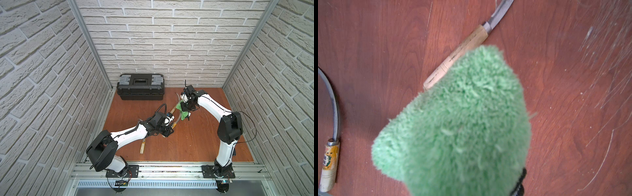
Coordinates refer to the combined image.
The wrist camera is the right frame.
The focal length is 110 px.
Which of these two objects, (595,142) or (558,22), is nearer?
(558,22)

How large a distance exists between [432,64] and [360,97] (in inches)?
6.97

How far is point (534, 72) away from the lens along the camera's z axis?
178 mm

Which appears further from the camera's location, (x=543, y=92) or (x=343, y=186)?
(x=343, y=186)

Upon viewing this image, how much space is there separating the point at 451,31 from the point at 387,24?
0.122 meters

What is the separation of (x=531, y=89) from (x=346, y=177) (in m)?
0.477

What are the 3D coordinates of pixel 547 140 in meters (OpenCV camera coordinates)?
(0.137, 0.072, 0.195)

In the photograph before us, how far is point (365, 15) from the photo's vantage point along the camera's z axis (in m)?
0.204

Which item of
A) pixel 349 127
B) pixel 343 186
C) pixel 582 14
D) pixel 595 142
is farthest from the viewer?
pixel 343 186

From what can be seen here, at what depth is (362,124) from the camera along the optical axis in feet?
0.805

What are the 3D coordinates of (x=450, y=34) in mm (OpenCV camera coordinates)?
(-34, -98, 188)

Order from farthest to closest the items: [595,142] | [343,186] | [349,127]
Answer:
[343,186] → [349,127] → [595,142]

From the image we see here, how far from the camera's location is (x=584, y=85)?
0.566 ft

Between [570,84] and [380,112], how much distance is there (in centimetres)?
35.9

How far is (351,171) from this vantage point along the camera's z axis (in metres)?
0.276

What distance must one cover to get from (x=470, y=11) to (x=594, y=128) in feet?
0.888

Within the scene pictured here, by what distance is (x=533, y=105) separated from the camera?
187mm

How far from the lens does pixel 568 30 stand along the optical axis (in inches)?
6.40

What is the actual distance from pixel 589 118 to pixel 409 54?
1.066 feet

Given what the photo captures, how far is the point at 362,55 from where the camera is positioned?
218 mm

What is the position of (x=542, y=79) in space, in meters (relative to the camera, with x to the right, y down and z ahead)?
(0.119, -0.025, 0.179)

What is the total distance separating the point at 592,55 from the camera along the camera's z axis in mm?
164

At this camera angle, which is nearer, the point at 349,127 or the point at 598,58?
the point at 598,58
